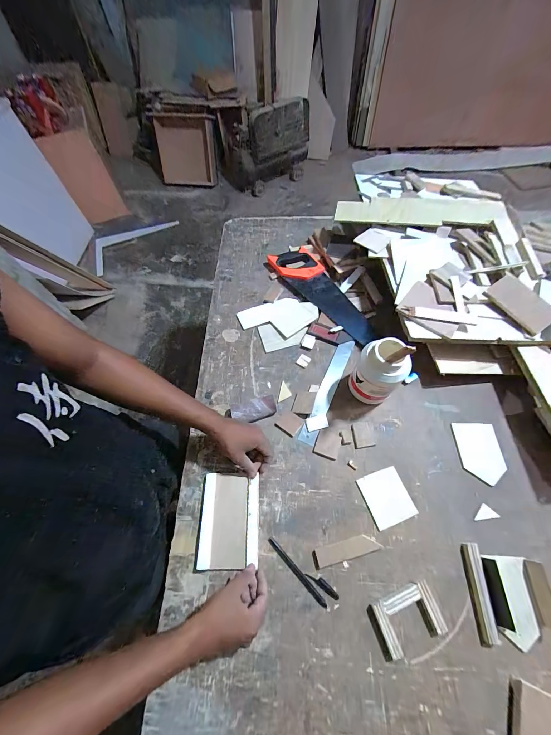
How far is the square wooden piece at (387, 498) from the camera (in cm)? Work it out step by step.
Edge pixels: (374, 471), (399, 523)
Physical size ~ 11.3 cm
Size in pixels = sqrt((399 - 374)**2 + (523 - 471)**2) = 58 px
Focal length ~ 270 px
Depth = focal length * physical size / size in pixels = 270 * 11.3 / 58 = 52.6 cm
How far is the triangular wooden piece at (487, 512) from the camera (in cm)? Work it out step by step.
Edge pixels: (474, 516), (499, 516)
Physical size ~ 4.9 cm
Size in pixels = 499 - 474 = 25 px
Depth = focal length * physical size / size in pixels = 270 * 4.9 / 25 = 52.9 cm
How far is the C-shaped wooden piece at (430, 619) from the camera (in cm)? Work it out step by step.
Edge pixels: (378, 636), (438, 605)
Physical size ~ 11.1 cm
Size in pixels = sqrt((438 - 378)**2 + (636 - 605)**2) = 68 px
Depth = focal length * physical size / size in pixels = 270 * 11.1 / 68 = 44.1 cm
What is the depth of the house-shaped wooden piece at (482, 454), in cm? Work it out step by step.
Edge pixels: (469, 423), (491, 486)
Physical size ~ 14.2 cm
Size in pixels = sqrt((491 - 469)**2 + (486 - 423)**2) = 67 px
Depth = focal length * physical size / size in pixels = 270 * 14.2 / 67 = 57.2 cm
